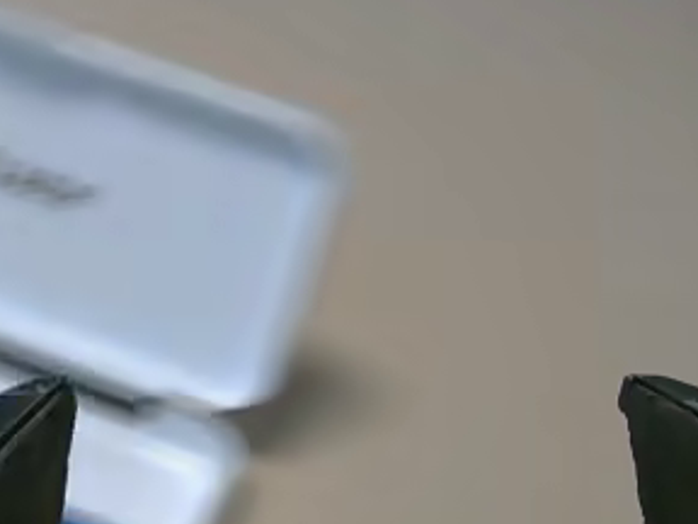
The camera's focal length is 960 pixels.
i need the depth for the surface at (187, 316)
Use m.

0.276

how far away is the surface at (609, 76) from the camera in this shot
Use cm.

65.4

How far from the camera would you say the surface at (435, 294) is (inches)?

15.2

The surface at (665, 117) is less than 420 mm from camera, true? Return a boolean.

false

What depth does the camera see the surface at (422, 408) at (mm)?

325

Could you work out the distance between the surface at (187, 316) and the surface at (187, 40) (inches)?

11.5

